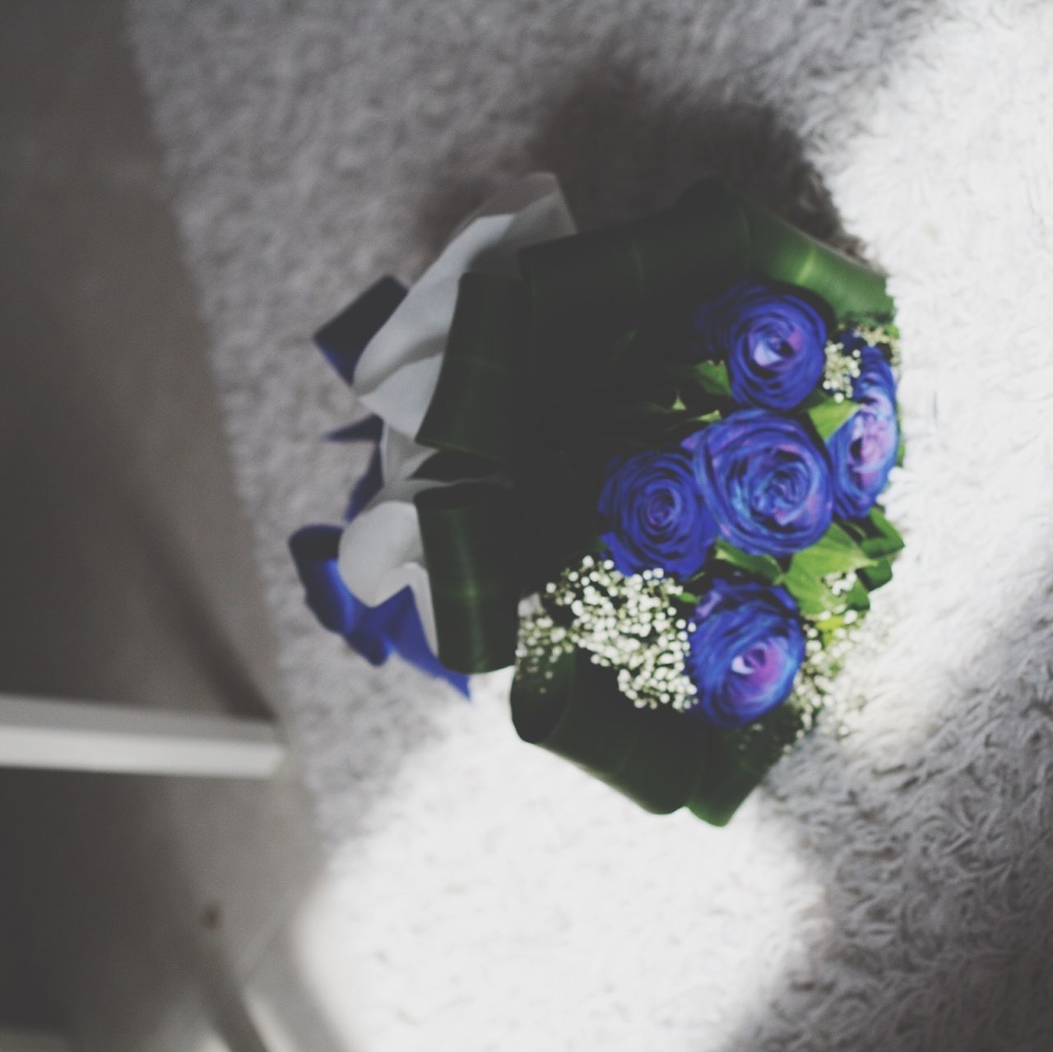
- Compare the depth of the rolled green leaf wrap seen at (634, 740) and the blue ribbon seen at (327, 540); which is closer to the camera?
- The rolled green leaf wrap sits closer.
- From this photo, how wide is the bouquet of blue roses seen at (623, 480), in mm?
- Something like 245 mm.
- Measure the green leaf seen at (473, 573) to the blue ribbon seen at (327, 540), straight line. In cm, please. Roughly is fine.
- Roughly 13 cm.
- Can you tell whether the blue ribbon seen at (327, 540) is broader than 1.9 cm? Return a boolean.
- True
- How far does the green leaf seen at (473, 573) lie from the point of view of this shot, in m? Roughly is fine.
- About 0.62 m.
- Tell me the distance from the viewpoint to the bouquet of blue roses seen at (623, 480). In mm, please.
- Close to 579 mm.
